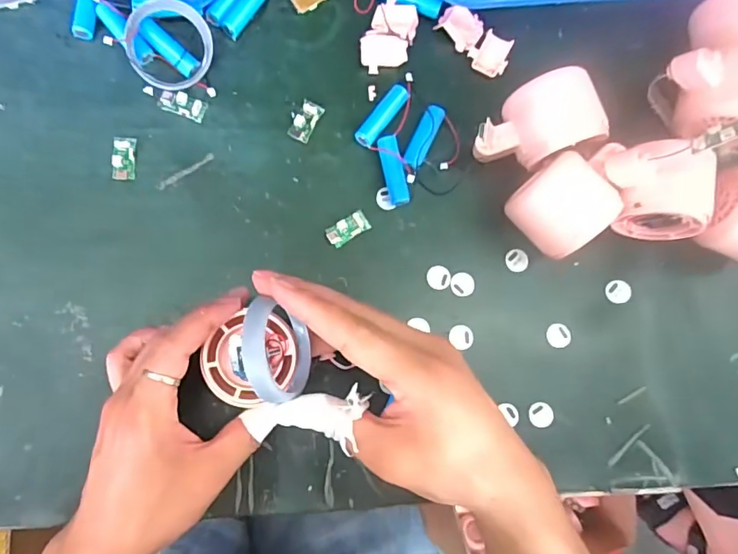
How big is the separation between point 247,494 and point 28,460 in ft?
0.46

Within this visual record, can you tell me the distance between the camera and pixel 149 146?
34.9 cm

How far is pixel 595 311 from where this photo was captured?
0.39m

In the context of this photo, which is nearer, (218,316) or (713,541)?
(218,316)

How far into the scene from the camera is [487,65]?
40.1 centimetres

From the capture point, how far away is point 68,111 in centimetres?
34.2

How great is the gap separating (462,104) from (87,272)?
0.29 metres

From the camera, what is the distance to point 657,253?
1.327ft

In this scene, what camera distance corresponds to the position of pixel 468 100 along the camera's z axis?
15.66 inches

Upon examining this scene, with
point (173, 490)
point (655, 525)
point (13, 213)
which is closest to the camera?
point (173, 490)

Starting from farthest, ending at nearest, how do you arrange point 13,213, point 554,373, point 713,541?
point 713,541 → point 554,373 → point 13,213

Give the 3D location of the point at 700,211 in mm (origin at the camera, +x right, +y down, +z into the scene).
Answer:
(212, -42, 365)

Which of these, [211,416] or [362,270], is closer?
[211,416]

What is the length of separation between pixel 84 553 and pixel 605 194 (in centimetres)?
37.2

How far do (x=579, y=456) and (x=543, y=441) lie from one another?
0.084 feet

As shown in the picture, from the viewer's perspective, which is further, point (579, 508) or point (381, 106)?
point (579, 508)

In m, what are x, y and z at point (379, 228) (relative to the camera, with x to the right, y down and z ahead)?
(0.006, -0.035, 0.372)

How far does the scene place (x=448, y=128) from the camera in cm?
38.9

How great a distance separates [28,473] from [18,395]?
1.95 inches

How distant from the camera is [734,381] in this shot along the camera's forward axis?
1.321 feet

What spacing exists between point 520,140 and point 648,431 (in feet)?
0.71

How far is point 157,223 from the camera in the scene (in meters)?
0.34

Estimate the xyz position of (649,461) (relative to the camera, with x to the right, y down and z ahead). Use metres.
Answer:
(0.186, 0.125, 0.370)
